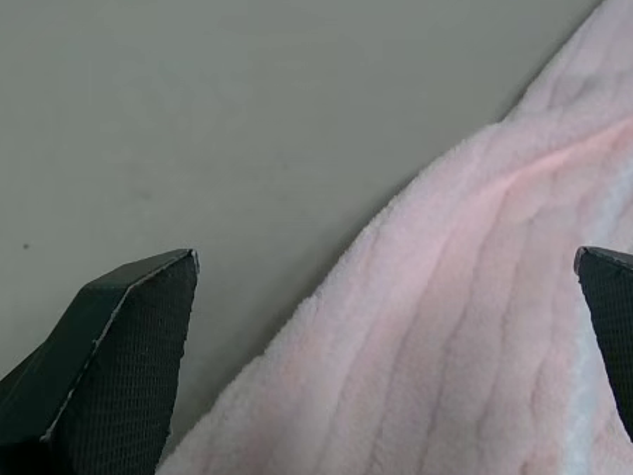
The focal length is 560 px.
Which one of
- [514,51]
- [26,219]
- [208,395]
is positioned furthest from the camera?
[514,51]

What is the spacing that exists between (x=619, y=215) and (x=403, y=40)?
0.133 metres

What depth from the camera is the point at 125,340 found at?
74mm

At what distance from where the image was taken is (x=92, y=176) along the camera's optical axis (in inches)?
8.22

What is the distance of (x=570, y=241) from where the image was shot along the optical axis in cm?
18.4

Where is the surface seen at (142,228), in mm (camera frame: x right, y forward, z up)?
(-59, 191, 3)

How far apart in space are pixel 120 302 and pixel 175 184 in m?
0.135

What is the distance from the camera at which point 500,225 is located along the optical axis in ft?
0.605

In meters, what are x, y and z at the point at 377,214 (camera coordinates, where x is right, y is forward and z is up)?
(0.021, 0.193, 0.008)

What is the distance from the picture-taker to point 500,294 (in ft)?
0.560

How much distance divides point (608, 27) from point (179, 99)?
21.2cm

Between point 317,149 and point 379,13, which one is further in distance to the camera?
point 379,13

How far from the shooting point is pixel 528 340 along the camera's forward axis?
16.0 cm

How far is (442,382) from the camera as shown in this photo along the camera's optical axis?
15.3cm

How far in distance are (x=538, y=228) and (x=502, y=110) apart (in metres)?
0.068

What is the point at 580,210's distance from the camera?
19.2 cm

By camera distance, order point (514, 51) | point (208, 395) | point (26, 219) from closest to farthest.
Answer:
1. point (208, 395)
2. point (26, 219)
3. point (514, 51)

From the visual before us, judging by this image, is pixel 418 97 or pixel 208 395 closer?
pixel 208 395

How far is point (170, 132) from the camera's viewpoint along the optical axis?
0.732ft

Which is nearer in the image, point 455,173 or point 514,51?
point 455,173

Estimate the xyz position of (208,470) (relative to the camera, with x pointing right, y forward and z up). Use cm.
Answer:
(-2.6, 13.8, -5.7)

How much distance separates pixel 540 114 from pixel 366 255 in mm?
102

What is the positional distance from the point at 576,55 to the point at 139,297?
24.1 cm
